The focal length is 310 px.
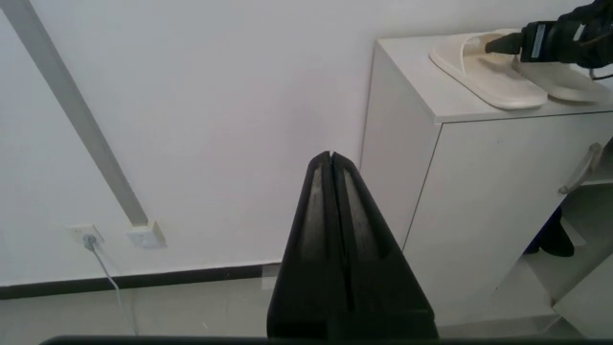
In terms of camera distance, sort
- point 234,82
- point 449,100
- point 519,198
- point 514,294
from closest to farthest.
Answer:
point 449,100 < point 519,198 < point 234,82 < point 514,294

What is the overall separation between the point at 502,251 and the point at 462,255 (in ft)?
0.24

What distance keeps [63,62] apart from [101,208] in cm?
31.3

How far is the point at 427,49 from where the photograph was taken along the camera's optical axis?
1.471 feet

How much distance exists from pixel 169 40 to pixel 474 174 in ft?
1.53

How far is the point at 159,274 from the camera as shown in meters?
0.82

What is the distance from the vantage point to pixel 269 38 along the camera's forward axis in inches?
19.05

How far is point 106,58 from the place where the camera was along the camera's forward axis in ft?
1.55

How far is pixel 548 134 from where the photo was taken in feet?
1.15

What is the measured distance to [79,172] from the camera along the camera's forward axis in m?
0.59

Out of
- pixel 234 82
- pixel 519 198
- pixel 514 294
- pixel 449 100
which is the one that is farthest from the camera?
pixel 514 294

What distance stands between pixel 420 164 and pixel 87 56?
1.661 feet

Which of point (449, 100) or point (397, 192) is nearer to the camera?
point (449, 100)

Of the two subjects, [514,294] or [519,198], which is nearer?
[519,198]

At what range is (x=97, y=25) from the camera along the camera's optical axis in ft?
1.45

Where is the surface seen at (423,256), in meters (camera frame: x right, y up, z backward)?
(0.186, -0.127, -0.490)

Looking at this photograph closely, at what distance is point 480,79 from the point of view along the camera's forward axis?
0.35 meters

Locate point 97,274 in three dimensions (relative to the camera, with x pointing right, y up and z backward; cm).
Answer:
(-54.0, -25.5, -79.4)

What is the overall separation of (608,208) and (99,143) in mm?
941

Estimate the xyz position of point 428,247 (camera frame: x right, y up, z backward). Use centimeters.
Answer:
(18.7, -10.9, -47.4)

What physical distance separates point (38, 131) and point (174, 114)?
0.769ft

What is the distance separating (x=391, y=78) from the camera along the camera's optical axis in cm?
43.7

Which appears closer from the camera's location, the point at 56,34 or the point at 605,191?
the point at 56,34
